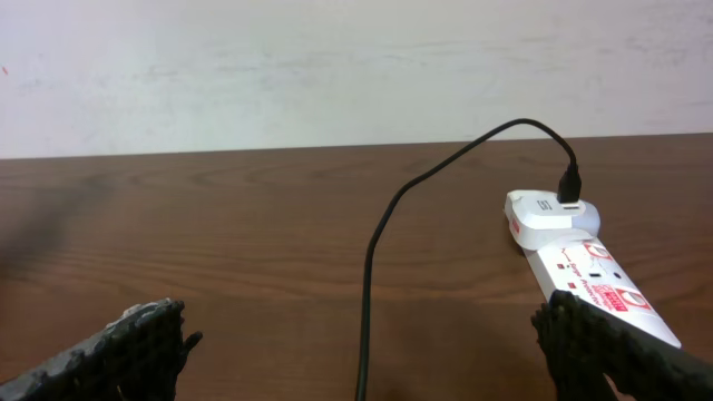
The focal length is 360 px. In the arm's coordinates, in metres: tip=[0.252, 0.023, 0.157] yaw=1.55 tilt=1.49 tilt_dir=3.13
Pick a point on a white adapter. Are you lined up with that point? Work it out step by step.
White adapter: pixel (575, 266)
Going straight down, the gripper lands: below the picture
Offset right in the picture ≈ 0.169 m
Offset up in the picture ≈ 0.167 m
Picture right, in the arm's axes = (cos(yaw), sin(yaw)) = (cos(1.55), sin(1.55)) = (0.021, 1.000)
Picture up, in the arm's axes = (-sin(yaw), cos(yaw)) = (-1.000, 0.021)
Move = offset right × picture right + offset up × picture up = 0.169 × (0.021, 1.000) + 0.167 × (-1.000, 0.021) = (-0.163, 0.173) m
New position = tip + move = (0.252, 0.023) + (-0.163, 0.173) = (0.089, 0.196) m
Length of the move = √((-0.163)² + 0.173²) = 0.238 m
Lined up (within 0.02 m)? 0.238 ≥ 0.02, so no
